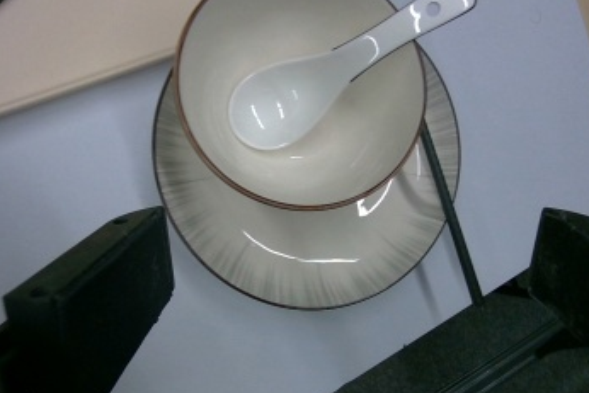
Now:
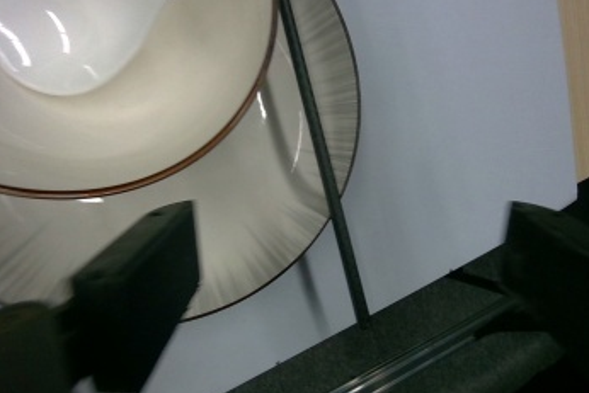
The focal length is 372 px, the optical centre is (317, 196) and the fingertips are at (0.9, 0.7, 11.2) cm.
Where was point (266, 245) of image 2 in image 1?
[399, 247]
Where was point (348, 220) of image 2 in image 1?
[459, 218]
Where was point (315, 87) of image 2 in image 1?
[429, 129]
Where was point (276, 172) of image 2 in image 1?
[399, 193]
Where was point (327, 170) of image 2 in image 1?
[442, 185]
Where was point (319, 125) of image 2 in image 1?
[435, 155]
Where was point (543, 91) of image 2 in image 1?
[588, 111]
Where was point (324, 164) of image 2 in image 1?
[439, 181]
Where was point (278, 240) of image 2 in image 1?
[407, 243]
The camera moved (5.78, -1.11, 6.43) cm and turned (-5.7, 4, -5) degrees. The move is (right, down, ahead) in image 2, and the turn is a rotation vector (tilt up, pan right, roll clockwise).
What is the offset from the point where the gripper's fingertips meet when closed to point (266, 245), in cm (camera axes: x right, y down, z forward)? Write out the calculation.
Match in image 1: (399, 247)
Lens distortion: small
Without the rotation = (399, 247) rotated by (5.7, -4, 5) degrees = (368, 215)
Disparity in x = 368 - 266 = 102 px
Pixels from centre = 368 - 317 = 51 px
Depth = (focal length × move right - pixels from centre × move ahead) / disparity = (372 × 5.78 - 51 × 6.43) / 102 = (2150.16 - 327.93) / 102 = 1822.23 / 102 = 17.9 cm
Right of the camera = (x - centre x) × depth / focal length = (266 - 317) × 17.9 / 372 = -2.5 cm
Down from the camera = (y - centre y) × depth / focal length = (245 - 196) × 17.9 / 372 = 2.4 cm
From the fingertips = (right, down, depth) - fingertips = (-2.5, 2.4, 17.9) - (0.9, 0.7, 11.2) = (-3.4, 1.7, 6.7) cm
Between the fingers? no
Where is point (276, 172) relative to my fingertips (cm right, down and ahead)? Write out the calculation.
Match in image 1: (399, 193)
Lens distortion: small
Without the rotation = (399, 193) rotated by (5.7, -4, 5) degrees = (374, 162)
Disparity in x = 374 - 276 = 98 px
Pixels from centre = 374 - 317 = 57 px
Depth = (focal length × move right - pixels from centre × move ahead) / disparity = (372 × 5.78 - 57 × 6.43) / 98 = (2150.16 - 366.51) / 98 = 1783.65 / 98 = 18.2 cm
Right of the camera = (x - centre x) × depth / focal length = (276 - 317) × 18.2 / 372 = -2.0 cm
Down from the camera = (y - centre y) × depth / focal length = (172 - 196) × 18.2 / 372 = -1.2 cm
From the fingertips = (right, down, depth) - fingertips = (-2.0, -1.2, 18.2) - (0.9, 0.7, 11.2) = (-2.9, -1.9, 7.0) cm
Between the fingers? no
